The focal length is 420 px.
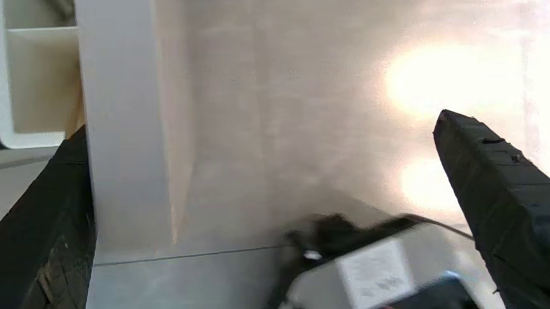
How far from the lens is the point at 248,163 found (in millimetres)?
839

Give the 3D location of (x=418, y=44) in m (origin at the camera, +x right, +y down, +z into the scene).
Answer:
(0.292, -0.226, 0.886)

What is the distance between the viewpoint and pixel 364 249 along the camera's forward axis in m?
0.649

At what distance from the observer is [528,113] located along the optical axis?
3.120ft

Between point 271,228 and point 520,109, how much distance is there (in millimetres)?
598

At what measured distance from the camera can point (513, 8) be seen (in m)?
0.919

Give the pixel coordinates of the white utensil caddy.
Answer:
(27,81)

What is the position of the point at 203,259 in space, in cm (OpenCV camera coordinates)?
(-14.8, 21.4, 83.9)

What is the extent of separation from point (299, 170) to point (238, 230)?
17.5 cm

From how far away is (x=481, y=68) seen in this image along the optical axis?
3.014 ft

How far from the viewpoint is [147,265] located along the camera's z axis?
2.680 feet

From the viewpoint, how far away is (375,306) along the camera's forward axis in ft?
2.156

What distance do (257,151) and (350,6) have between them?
0.345 metres

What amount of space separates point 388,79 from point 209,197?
43.9cm

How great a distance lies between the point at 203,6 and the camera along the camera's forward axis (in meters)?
0.793
